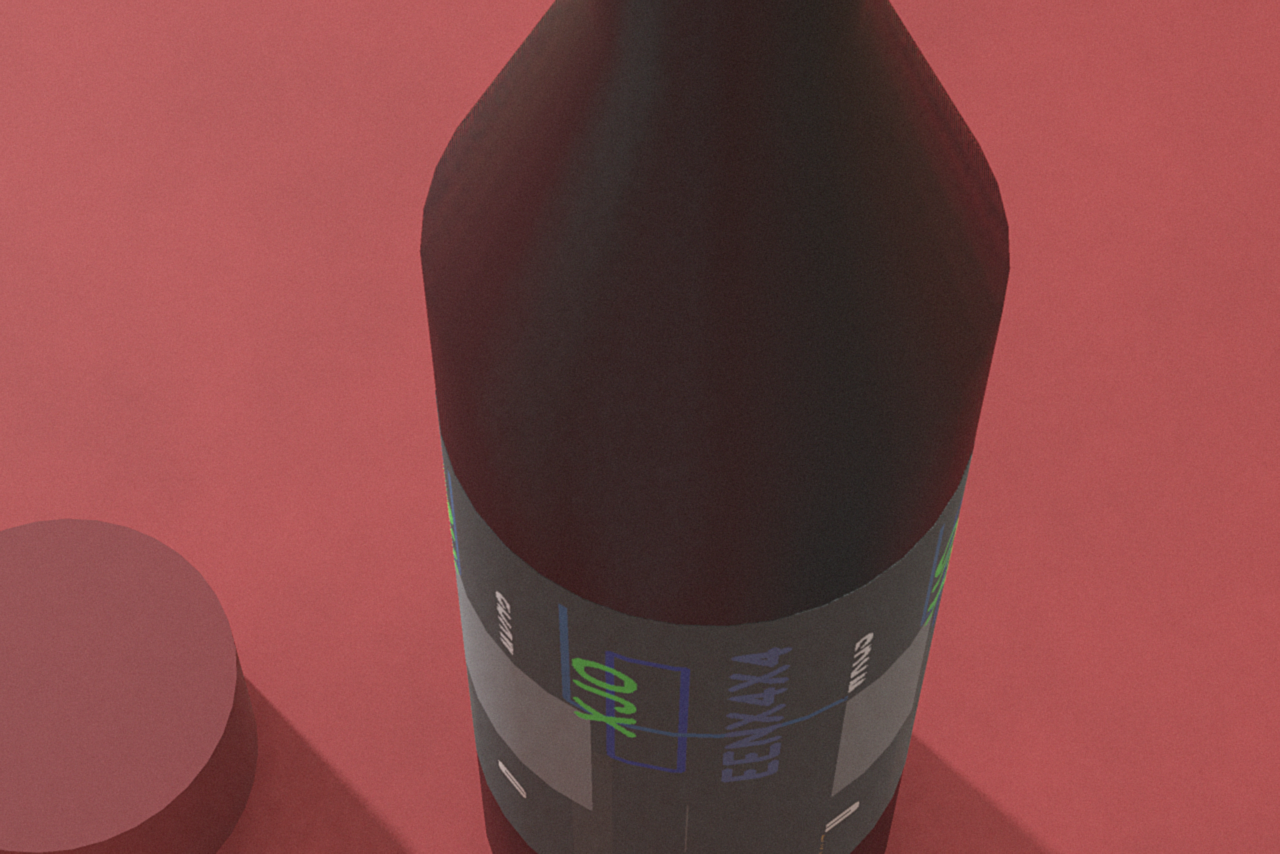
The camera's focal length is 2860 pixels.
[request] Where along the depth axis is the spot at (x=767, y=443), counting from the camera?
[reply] Approx. 0.345 m
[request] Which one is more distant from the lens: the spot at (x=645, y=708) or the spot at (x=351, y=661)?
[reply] The spot at (x=351, y=661)
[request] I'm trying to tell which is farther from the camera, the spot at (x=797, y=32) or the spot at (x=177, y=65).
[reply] The spot at (x=177, y=65)
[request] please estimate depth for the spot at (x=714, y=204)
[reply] Approx. 0.324 m
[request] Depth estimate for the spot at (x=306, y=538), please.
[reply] Approx. 0.556 m
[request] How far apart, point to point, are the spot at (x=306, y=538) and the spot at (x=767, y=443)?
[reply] Approx. 0.226 m
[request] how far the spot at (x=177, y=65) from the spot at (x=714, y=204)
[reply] Approx. 0.312 m
